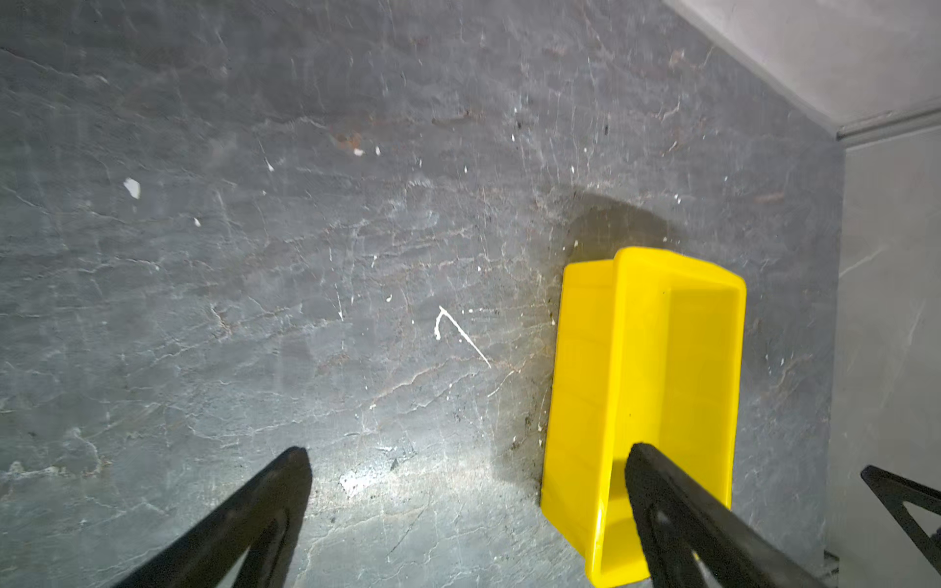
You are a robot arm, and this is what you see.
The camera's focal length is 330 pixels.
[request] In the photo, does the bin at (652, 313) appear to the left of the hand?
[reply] No
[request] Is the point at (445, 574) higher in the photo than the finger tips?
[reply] No
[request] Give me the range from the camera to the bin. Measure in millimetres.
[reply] 370 mm
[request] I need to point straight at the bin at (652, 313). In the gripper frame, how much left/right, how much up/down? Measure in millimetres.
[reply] Right by 205 mm; down by 106 mm
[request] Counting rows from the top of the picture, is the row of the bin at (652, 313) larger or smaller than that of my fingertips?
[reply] Smaller
